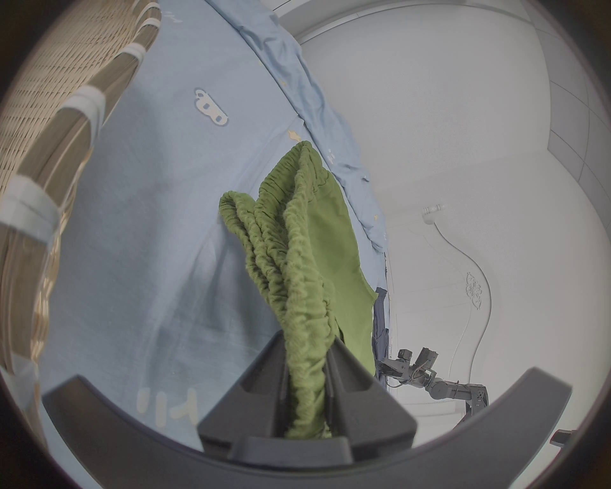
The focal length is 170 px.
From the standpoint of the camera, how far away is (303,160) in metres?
0.10

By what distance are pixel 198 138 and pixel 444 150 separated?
1.90 meters

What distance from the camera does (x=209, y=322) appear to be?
0.320 ft

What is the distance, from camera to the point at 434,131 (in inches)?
40.22

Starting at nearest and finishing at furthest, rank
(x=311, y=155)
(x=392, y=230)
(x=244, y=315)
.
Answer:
(x=311, y=155)
(x=244, y=315)
(x=392, y=230)

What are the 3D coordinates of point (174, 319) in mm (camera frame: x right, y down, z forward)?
(-79, 45, 78)

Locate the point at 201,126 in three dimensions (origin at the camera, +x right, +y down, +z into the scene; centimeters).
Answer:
(-9.7, -11.1, 11.8)

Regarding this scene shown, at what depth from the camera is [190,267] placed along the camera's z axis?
9.6cm

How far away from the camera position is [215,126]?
132mm

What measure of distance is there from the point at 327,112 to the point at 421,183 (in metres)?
1.47

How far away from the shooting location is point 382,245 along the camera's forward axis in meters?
0.80

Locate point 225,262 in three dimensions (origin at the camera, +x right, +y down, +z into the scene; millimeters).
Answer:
(-62, 14, 121)

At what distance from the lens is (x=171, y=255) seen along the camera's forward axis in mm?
85

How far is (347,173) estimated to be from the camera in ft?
1.63

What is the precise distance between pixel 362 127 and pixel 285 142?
1312 mm

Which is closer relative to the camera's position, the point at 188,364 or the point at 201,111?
the point at 188,364

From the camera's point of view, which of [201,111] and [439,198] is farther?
[439,198]

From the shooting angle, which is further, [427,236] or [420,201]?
[420,201]

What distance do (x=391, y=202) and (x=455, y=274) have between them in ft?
2.90

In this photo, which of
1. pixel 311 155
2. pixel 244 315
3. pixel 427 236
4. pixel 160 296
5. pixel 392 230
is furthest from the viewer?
pixel 392 230

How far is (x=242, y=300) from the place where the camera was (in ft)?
0.42

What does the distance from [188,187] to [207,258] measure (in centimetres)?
5.5

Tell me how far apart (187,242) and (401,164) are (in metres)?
1.78
